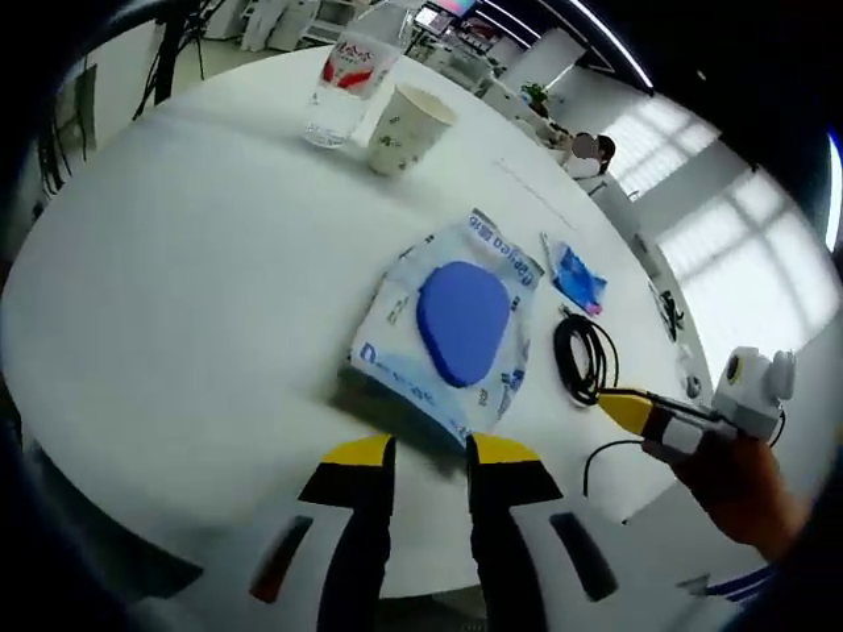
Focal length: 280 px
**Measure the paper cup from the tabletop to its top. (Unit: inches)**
3.2 inches

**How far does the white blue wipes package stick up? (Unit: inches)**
1.0 inches

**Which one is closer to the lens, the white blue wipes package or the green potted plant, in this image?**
the white blue wipes package

